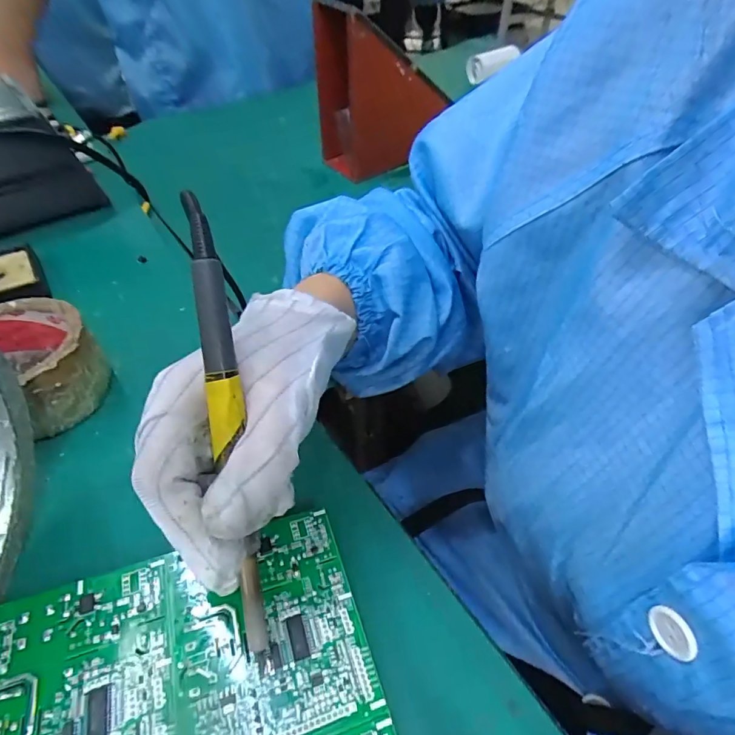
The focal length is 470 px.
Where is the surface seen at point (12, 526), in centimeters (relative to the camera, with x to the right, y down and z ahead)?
(-18.8, 8.4, 24.8)

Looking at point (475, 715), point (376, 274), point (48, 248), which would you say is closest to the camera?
point (475, 715)

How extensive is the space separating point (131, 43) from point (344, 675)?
93.4 cm

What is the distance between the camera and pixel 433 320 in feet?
0.984

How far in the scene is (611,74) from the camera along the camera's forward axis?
20.1 centimetres

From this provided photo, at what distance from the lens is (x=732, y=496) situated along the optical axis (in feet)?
0.529

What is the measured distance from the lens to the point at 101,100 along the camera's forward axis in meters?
1.429

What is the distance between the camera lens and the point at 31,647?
0.683 feet

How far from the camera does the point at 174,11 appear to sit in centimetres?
71.3

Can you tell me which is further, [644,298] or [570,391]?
[570,391]

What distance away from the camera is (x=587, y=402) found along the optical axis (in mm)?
227

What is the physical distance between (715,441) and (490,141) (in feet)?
0.736

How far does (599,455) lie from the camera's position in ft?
0.742

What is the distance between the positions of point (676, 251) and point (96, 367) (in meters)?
0.339

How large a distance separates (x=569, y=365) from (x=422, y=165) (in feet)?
0.615

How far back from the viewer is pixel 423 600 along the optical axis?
25.1 cm

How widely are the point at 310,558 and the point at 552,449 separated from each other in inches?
5.43

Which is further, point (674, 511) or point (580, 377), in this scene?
point (580, 377)

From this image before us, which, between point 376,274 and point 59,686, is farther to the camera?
point 376,274

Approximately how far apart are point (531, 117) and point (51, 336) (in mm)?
349

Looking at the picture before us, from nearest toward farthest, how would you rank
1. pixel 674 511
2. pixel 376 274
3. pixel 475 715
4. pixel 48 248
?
pixel 674 511 → pixel 475 715 → pixel 376 274 → pixel 48 248

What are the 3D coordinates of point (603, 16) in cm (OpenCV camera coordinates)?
(10.1, -15.0, 20.1)

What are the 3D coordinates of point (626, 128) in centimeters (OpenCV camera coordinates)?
(10.8, -9.9, 19.6)
